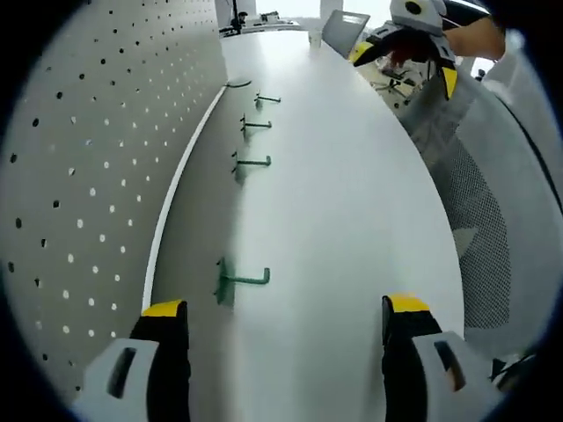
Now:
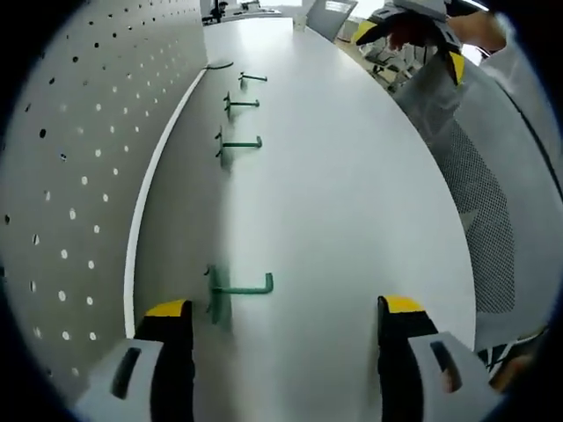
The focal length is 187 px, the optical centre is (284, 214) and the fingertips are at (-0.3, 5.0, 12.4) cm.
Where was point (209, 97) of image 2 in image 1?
[228, 116]
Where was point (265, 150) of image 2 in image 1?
[273, 168]
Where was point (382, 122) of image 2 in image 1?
[383, 141]
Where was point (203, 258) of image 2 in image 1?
[216, 252]
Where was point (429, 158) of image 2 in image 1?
[427, 174]
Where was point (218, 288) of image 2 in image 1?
[225, 276]
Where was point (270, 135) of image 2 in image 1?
[281, 153]
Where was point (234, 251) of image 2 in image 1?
[241, 248]
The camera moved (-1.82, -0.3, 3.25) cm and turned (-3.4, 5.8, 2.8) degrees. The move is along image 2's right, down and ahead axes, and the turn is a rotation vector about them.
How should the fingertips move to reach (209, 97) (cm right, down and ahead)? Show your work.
In image 1: (228, 116)
Lens distortion: too large to triangulate
Estimated depth ≈ 22.1 cm
Right of the camera ≈ -11.1 cm
Down from the camera ≈ -17.5 cm
Offset = (right, down, depth) − fingertips = (-11.1, -17.5, 22.1) − (-0.3, 5.0, 12.4) = (-10.8, -22.5, 9.7) cm
Between the fingers? no
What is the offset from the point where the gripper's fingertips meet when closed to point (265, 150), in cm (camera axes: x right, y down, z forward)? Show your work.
In image 1: (273, 168)
Lens distortion: small
Without the rotation = (273, 168) rotated by (3.4, -5.8, -2.8) degrees = (251, 156)
Shift in x = 251 − 265 = -14 px
Pixels from centre = 251 − 284 = -33 px
Depth = (focal length × move right − pixels from centre × move ahead) / shift = (187 × (-1.82) − (-33) × 3.25) / (-14) = (-340.34 − (-107.25)) / (-14) = -233.09 / (-14) = 16.6 cm
Right of the camera ≈ -1.8 cm
Down from the camera ≈ -6.0 cm
Offset = (right, down, depth) − fingertips = (-1.8, -6.0, 16.6) − (-0.3, 5.0, 12.4) = (-1.5, -11.0, 4.2) cm
Between the fingers? no
